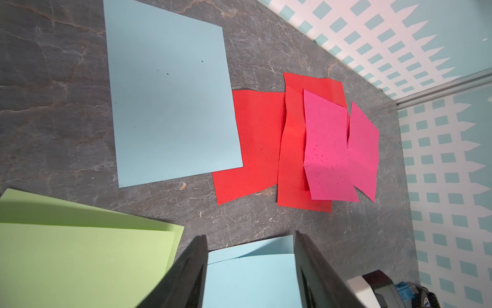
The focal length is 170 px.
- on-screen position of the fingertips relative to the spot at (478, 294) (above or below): above
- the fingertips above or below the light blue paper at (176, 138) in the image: below
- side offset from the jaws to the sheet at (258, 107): right 1.7 centimeters
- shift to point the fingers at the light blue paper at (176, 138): left 8.9 centimeters, then up 0.3 centimeters
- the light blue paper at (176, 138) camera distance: 21.3 centimeters
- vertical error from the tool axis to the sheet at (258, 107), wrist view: up 1.7 centimeters
